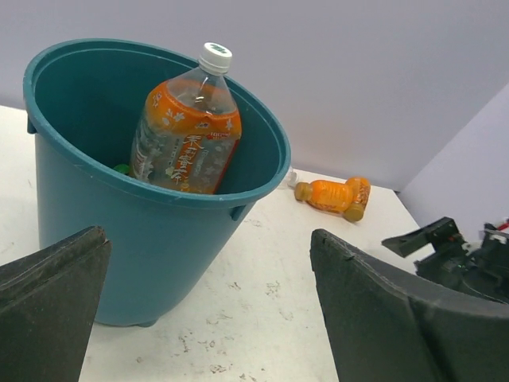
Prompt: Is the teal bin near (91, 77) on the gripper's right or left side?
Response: left

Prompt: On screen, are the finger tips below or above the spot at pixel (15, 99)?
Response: below

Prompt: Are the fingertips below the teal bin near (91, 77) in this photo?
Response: yes

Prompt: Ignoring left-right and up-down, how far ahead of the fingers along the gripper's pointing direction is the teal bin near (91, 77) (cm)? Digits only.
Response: 24.9

